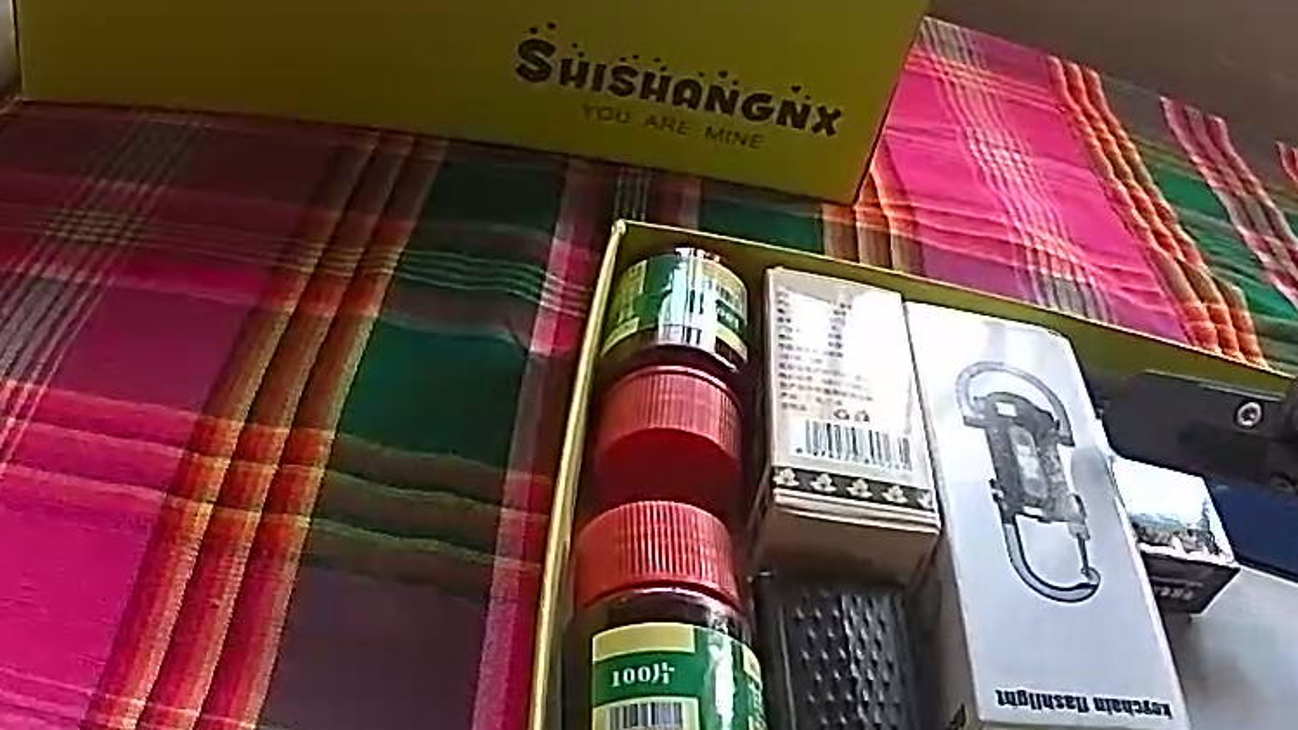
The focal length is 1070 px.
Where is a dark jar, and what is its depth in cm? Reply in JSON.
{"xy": [661, 673], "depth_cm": 15.0}
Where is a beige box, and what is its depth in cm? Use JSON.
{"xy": [843, 430], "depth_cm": 19.3}
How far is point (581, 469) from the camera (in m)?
0.191
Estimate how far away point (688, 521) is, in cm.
17.3
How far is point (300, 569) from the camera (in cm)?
18.3
